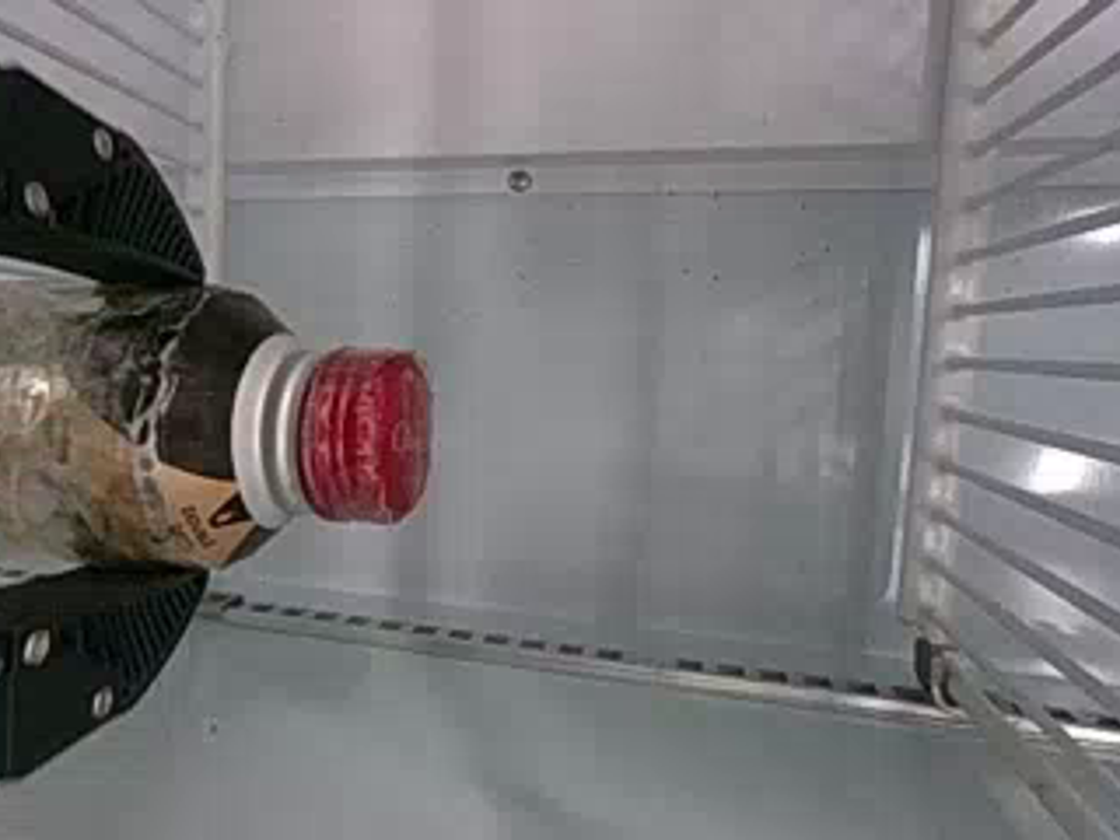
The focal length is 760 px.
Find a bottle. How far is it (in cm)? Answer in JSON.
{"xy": [99, 425], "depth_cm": 16.5}
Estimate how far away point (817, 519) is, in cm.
28.2
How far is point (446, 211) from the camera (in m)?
0.310
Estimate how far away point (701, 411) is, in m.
0.291
